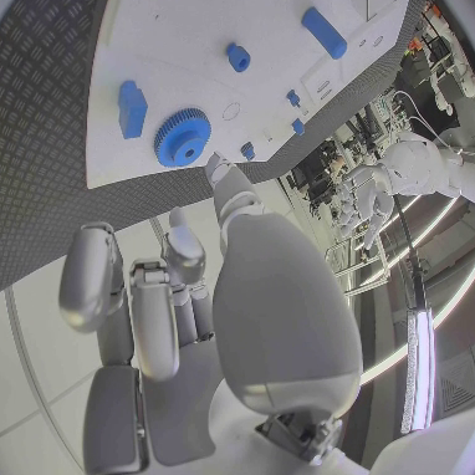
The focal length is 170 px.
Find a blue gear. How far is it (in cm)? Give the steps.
Position in the image: (182, 139)
Edges: (168, 166), (196, 109)
Apparent span = √((196 − 168)² + (166 − 109)²) = 64 px
Physical span ≈ 5.5 cm
Depth = focal length × physical span ÷ apparent span = 170 × 5.5 ÷ 64 = 14.6 cm
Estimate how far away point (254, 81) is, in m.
0.14
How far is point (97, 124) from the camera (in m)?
0.09
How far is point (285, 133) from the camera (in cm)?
31.2
